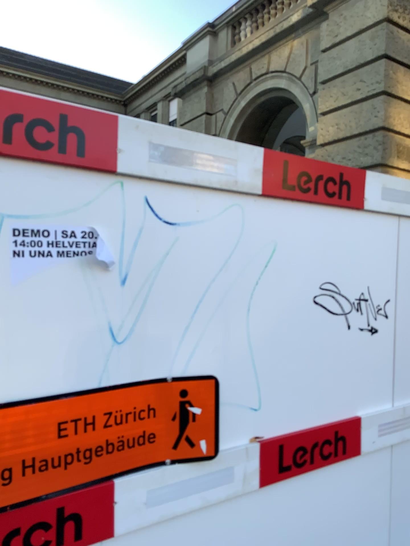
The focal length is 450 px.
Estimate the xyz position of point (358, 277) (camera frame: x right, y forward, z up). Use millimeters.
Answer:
(613, 1770, -41)

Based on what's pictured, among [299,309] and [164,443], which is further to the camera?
[299,309]

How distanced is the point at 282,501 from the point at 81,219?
1.17 m

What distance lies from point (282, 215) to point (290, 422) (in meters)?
0.72

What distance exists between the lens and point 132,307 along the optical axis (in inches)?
48.6

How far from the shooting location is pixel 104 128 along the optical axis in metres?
1.17

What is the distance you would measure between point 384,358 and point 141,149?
1.33 metres

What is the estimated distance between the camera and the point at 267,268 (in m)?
1.50

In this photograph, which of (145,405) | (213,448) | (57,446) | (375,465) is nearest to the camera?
(57,446)

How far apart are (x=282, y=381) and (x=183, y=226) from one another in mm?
656

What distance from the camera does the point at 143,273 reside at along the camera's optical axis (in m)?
1.26

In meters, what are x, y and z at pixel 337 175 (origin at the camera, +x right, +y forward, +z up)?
(0.50, 1.68, 0.35)

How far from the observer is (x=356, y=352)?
177 cm

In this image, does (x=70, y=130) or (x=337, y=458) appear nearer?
(x=70, y=130)

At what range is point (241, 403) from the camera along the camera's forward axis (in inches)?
56.6

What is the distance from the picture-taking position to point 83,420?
3.73ft

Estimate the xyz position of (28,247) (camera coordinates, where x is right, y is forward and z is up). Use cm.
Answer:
(-42, 107, 5)

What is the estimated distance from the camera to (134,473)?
1221mm

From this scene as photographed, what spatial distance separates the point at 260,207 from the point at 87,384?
77 centimetres

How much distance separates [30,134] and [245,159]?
66 cm

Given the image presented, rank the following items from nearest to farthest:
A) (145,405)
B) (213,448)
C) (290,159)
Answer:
(145,405) → (213,448) → (290,159)

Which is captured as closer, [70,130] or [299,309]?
[70,130]

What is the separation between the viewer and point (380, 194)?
178 centimetres
